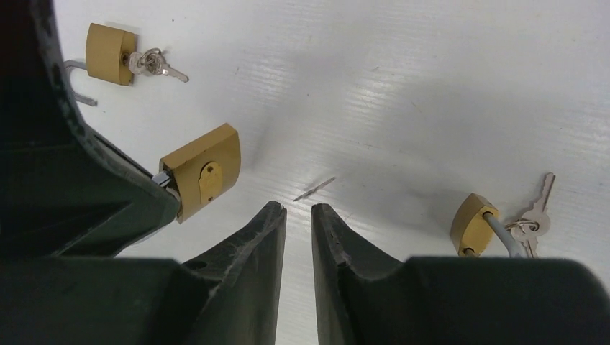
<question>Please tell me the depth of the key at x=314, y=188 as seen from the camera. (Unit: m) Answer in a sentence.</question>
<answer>Judging by eye, the key at x=314, y=188 is 0.199 m from the camera.</answer>
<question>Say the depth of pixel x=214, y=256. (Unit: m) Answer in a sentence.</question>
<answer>The image puts pixel x=214, y=256 at a depth of 0.080 m.</answer>
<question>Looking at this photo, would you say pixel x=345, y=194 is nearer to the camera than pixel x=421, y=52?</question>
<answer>No.</answer>
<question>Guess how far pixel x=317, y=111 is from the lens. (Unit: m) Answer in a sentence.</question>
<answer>The distance between the lens and pixel x=317, y=111 is 0.190 m.</answer>
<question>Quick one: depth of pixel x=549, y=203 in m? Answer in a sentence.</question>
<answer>Measured from the camera, pixel x=549, y=203 is 0.164 m away.</answer>
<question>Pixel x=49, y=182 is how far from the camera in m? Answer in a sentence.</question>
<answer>Pixel x=49, y=182 is at a depth of 0.078 m.</answer>
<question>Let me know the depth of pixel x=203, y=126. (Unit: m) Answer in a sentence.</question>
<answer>Looking through the camera, pixel x=203, y=126 is about 0.214 m away.</answer>
